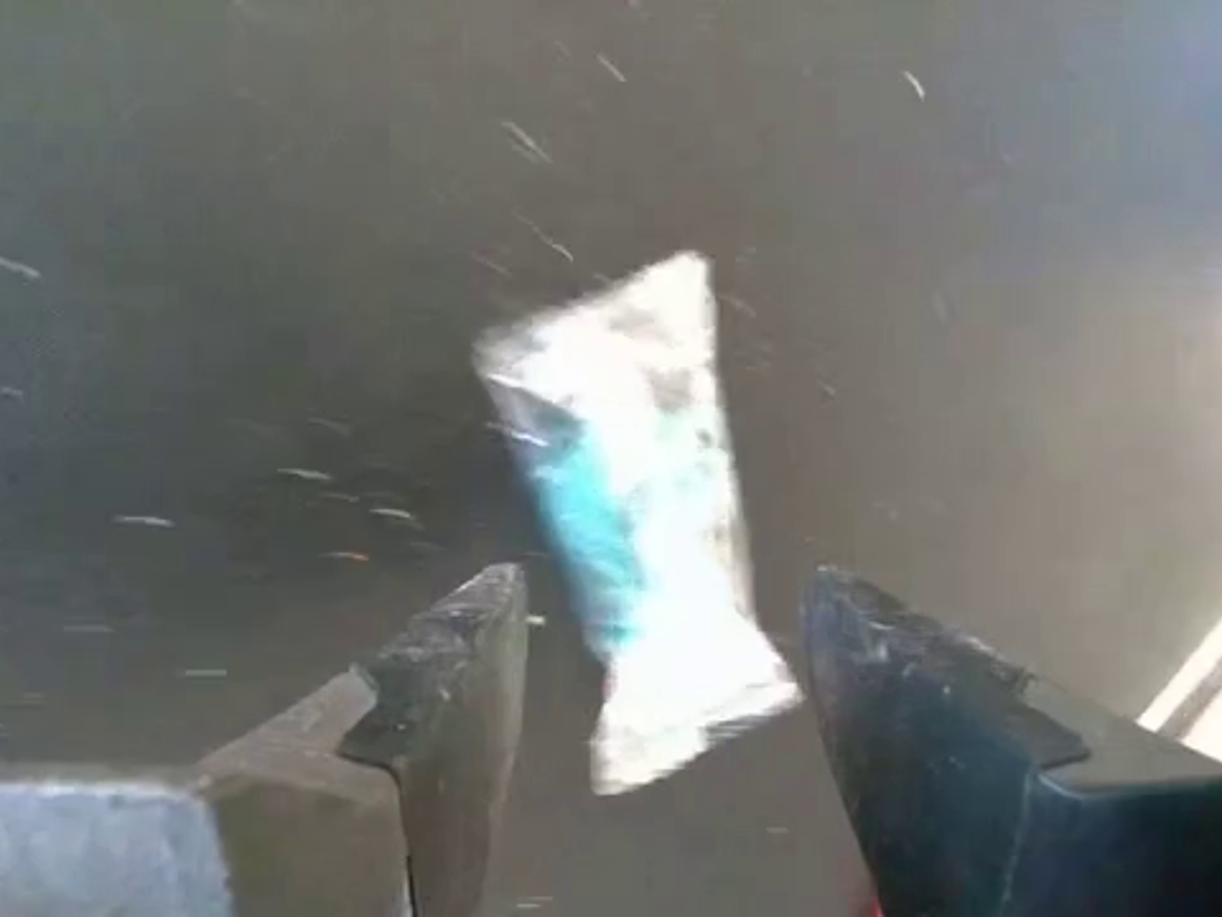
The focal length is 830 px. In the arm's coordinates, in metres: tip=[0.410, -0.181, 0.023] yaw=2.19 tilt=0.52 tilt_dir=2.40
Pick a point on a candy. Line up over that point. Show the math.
Candy: pixel (632, 485)
Going straight down, the gripper lands at: (591, 555)
Offset right in the picture ~ 0.007 m
Offset up in the picture ~ 0.011 m
Picture right, in the arm's axes = (cos(yaw), sin(yaw)) = (cos(2.19), sin(2.19)) = (-0.580, 0.814)
Picture up, in the arm's axes = (-sin(yaw), cos(yaw)) = (-0.814, -0.580)
Move = offset right * picture right + offset up * picture up = 0.007 * (-0.580, 0.814) + 0.011 * (-0.814, -0.580) = (-0.013, -0.001) m
New position = tip + move = (0.410, -0.181) + (-0.013, -0.001) = (0.397, -0.182) m
Distance to move = sqrt((-0.013)**2 + (-0.001)**2) = 0.013 m
Already lined up (within 0.02 m)? 0.013 < 0.02, so yes
